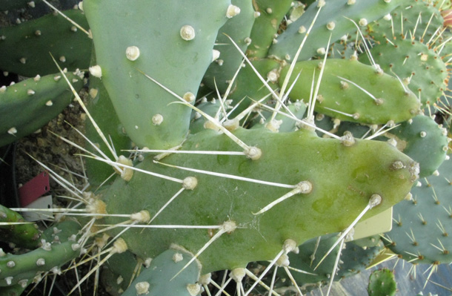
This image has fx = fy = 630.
Prompt: I want to know how far the green cactus pad seen at <249, 197> is from the camera.
Response: About 14.1 inches from the camera.

Prompt: Report the longest visible dimension of the green cactus pad seen at <249, 197>.
Response: It measures roughly 6.9 inches.

